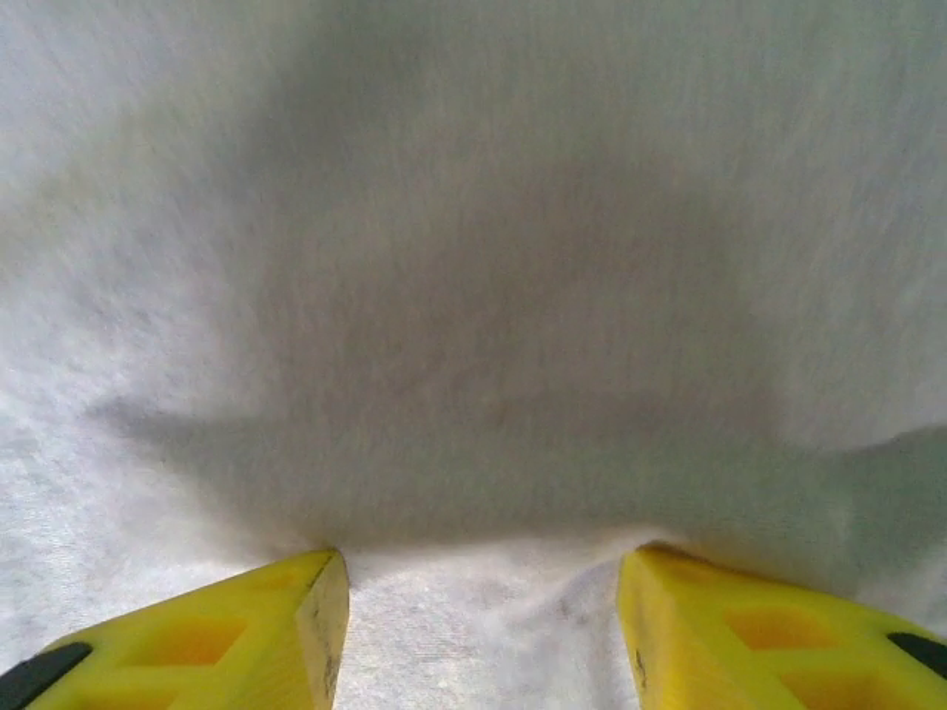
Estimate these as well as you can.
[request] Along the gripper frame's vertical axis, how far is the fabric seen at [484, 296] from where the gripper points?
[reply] 4.5 cm up
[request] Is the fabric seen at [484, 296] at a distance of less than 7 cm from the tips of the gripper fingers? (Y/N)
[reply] Y
